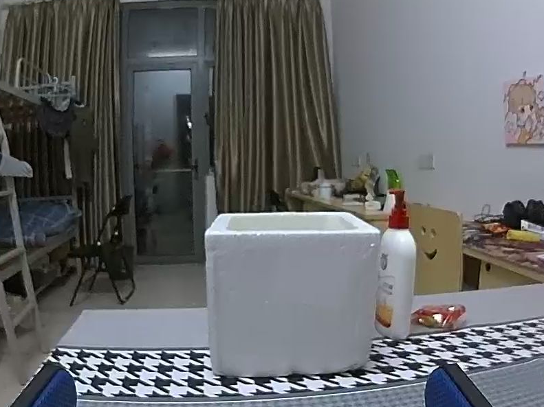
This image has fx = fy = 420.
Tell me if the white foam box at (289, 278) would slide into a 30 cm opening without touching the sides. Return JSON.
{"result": true}
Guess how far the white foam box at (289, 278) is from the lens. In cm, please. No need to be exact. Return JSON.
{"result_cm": 42}
